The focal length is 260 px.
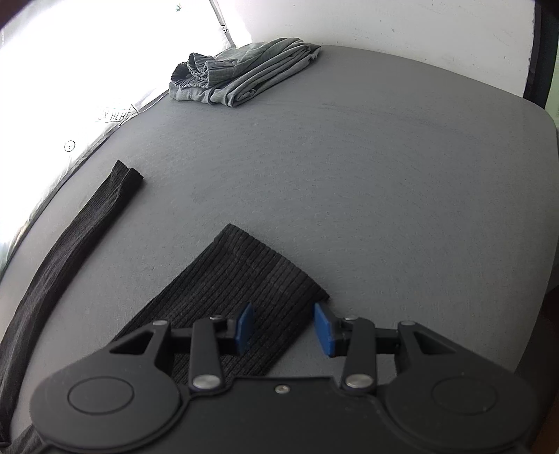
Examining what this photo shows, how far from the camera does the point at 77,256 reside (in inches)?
9.80

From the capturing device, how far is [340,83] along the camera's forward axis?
1.068 ft

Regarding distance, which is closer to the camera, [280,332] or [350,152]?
[280,332]

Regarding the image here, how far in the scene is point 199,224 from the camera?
0.772ft

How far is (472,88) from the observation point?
0.874 ft

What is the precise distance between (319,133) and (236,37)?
539 millimetres

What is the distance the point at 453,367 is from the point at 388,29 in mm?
510

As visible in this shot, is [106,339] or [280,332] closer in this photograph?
[280,332]

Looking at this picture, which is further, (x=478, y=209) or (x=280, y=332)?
(x=478, y=209)

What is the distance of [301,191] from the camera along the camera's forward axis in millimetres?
225

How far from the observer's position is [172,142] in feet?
1.133

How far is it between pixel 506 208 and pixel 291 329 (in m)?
0.205

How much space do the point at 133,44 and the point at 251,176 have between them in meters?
0.519

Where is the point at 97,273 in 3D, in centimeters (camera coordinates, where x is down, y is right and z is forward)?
(3.5, -21.3, 23.9)

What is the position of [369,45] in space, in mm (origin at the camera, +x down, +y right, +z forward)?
(-377, 161, 375)

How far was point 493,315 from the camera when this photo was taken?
0.129 metres

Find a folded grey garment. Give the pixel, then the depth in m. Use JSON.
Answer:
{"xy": [241, 77], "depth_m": 0.349}

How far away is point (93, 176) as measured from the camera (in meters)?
0.381
